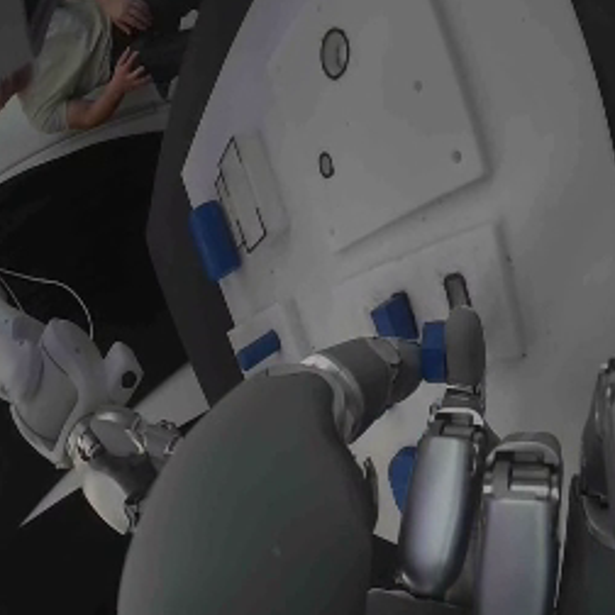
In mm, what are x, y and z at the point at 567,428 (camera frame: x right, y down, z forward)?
(119, 40, 117)

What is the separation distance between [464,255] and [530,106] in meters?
0.058

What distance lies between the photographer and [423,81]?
0.129 m

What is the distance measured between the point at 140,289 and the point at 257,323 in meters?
1.199

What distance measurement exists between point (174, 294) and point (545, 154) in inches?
24.31

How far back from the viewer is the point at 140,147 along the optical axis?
1450mm

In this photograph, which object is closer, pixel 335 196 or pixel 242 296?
pixel 335 196

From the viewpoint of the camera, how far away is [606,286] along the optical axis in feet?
0.308

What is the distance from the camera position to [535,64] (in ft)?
0.319

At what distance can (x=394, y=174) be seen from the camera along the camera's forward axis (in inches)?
6.12

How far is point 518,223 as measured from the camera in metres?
0.120

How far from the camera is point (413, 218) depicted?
0.533ft

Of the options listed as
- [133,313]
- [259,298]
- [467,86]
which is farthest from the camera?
[133,313]

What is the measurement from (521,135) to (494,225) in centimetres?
3.3

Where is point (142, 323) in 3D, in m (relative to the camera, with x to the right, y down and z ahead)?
(-0.671, 0.026, 1.304)

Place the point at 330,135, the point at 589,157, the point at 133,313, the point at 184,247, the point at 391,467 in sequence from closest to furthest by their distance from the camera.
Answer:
the point at 589,157 → the point at 330,135 → the point at 391,467 → the point at 184,247 → the point at 133,313

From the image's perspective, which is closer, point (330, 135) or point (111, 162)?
point (330, 135)

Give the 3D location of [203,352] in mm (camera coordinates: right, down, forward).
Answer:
(-182, 57, 574)

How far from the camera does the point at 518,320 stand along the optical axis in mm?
126

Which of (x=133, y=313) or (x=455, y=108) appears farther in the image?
(x=133, y=313)

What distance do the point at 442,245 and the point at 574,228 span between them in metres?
0.058

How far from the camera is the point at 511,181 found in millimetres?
118

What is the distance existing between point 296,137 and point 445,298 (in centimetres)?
12.2
